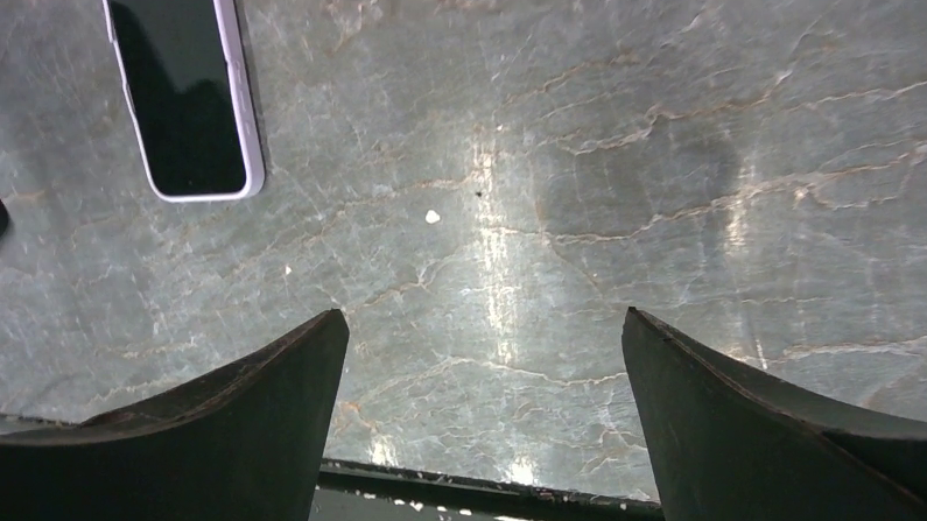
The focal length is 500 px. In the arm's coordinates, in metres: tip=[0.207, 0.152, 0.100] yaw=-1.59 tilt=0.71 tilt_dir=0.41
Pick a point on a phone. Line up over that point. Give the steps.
Phone: pixel (174, 35)
Where the gripper would land: (551, 253)
Error right in the picture ≈ -0.194 m
Error up in the picture ≈ 0.104 m
Picture right, in the arm's axes = (cos(yaw), sin(yaw)) = (cos(-1.59), sin(-1.59)) = (-0.019, -1.000)
Picture up, in the arm's axes = (-sin(yaw), cos(yaw)) = (1.000, -0.019)
Move = error right × picture right + error up × picture up = -0.194 × (-0.019, -1.000) + 0.104 × (1.000, -0.019) = (0.108, 0.192) m
Target = tip + move = (0.207, 0.152) + (0.108, 0.192) = (0.315, 0.344) m
Length of the move = √(0.108² + 0.192²) = 0.220 m
Lined up before the move (within 0.02 m)? 0.220 ≥ 0.02, so no
